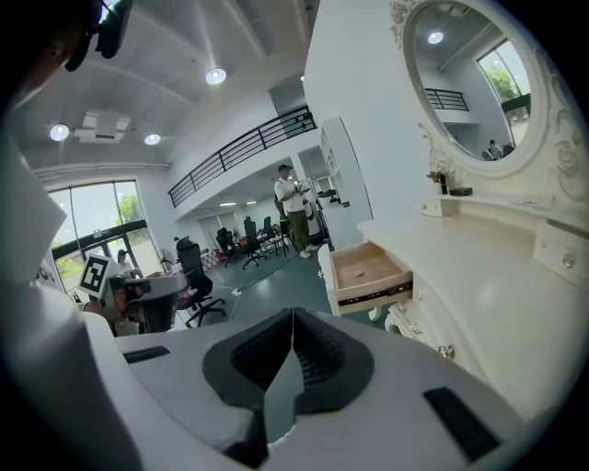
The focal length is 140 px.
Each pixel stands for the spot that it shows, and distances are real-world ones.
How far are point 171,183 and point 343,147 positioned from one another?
6212 millimetres

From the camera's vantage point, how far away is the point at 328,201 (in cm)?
291.6

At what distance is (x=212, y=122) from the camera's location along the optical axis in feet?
11.427

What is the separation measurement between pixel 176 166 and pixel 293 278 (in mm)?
5980

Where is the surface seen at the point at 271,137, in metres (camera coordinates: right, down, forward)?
(-0.707, -3.027, 3.579)

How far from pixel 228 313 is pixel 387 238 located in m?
1.927

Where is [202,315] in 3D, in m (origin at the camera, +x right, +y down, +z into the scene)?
(-1.227, 1.021, 1.489)

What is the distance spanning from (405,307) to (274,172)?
187.13 inches

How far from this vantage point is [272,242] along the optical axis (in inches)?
141.12

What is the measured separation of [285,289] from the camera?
1.770 m

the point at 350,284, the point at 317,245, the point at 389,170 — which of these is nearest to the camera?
the point at 350,284

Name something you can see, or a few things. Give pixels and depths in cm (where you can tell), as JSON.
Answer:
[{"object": "standing person", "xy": [295, 207], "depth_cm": 242.7}, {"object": "oval mirror", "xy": [464, 83]}, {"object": "railed balcony", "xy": [240, 152], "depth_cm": 373.7}]

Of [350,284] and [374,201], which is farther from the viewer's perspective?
[374,201]

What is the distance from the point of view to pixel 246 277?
2.598 m

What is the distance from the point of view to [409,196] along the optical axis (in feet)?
2.472

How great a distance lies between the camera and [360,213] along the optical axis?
5.452 feet

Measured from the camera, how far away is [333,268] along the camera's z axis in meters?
0.532

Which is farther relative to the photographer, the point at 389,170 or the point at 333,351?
the point at 389,170
